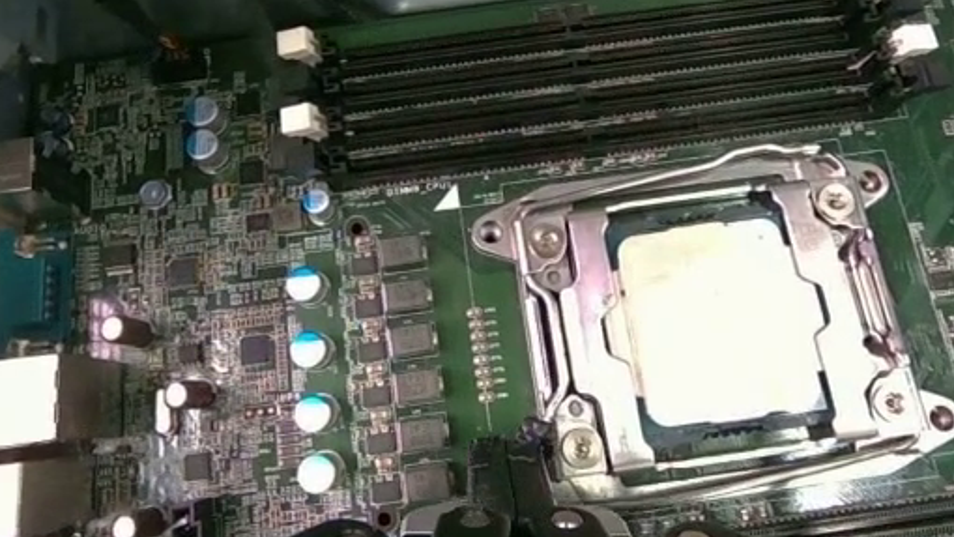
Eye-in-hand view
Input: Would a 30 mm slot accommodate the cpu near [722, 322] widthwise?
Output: No
